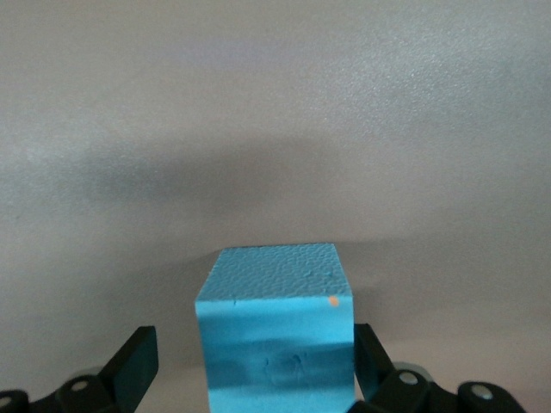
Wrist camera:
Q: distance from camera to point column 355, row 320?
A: Somewhere near 18.3 centimeters.
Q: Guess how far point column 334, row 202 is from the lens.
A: About 16.8 centimeters.
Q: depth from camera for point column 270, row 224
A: 17.2 centimeters or so.
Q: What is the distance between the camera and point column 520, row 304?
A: Point column 520, row 304 sits about 17.8 centimeters away.
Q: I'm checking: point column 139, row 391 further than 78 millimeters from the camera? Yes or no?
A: yes
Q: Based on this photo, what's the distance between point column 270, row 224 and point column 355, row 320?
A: 7.1 centimeters or so.
